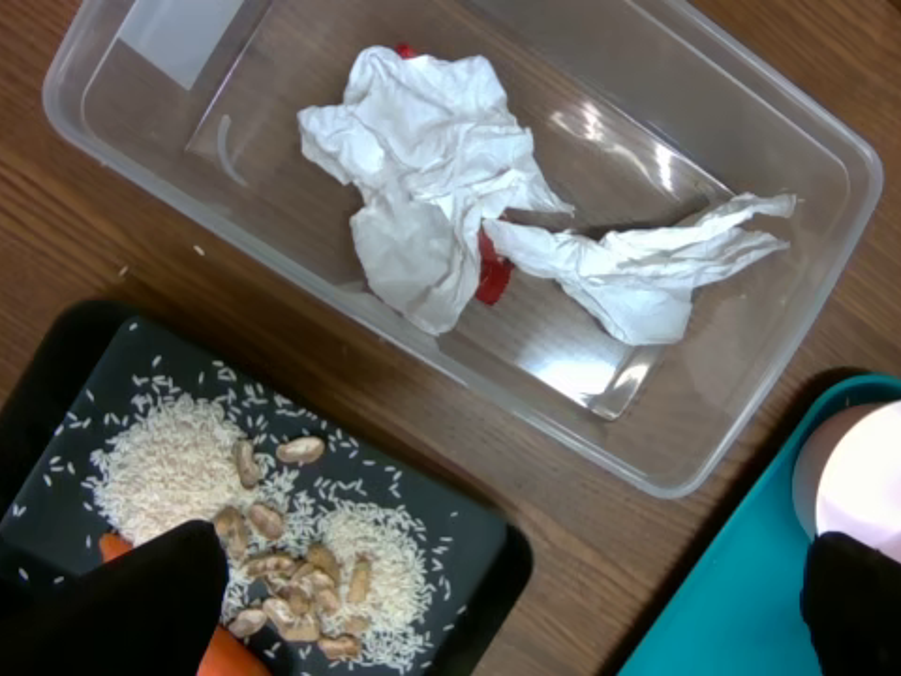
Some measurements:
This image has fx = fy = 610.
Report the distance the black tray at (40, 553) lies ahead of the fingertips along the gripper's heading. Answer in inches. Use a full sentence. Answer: Ignoring sideways offset, the black tray at (40, 553) is ahead of the fingertips along the approach axis by 6.9 in.
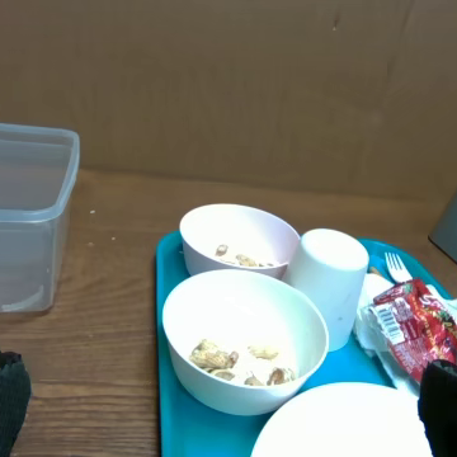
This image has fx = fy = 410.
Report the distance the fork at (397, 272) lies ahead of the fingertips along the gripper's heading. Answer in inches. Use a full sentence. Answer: Ignoring sideways offset, the fork at (397, 272) is ahead of the fingertips along the approach axis by 12.8 in.
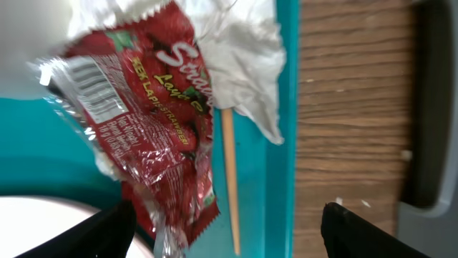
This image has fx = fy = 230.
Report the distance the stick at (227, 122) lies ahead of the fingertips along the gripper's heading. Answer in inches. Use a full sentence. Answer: Ignoring sideways offset, the stick at (227, 122) is ahead of the fingertips along the approach axis by 2.7 in.
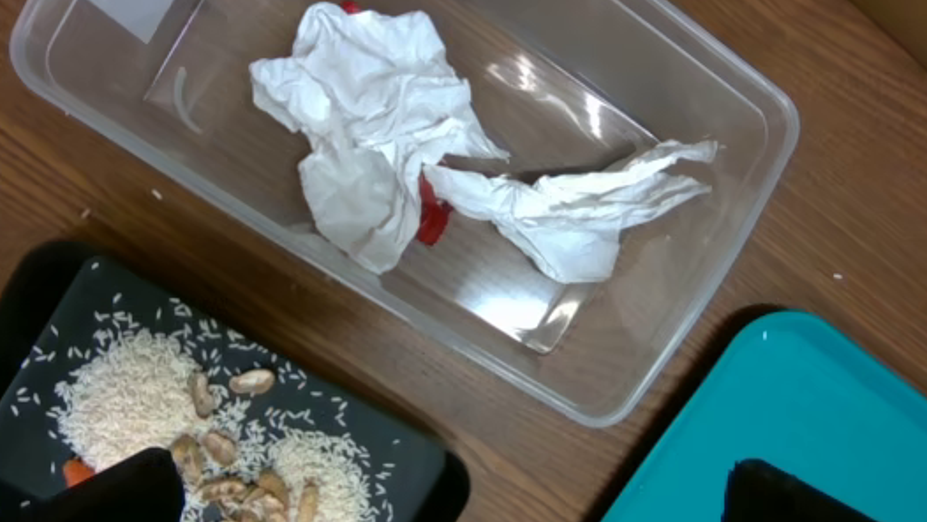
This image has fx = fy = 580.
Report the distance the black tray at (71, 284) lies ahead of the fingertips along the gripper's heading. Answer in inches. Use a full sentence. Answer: Ignoring sideways offset, the black tray at (71, 284) is ahead of the fingertips along the approach axis by 8.7 in.
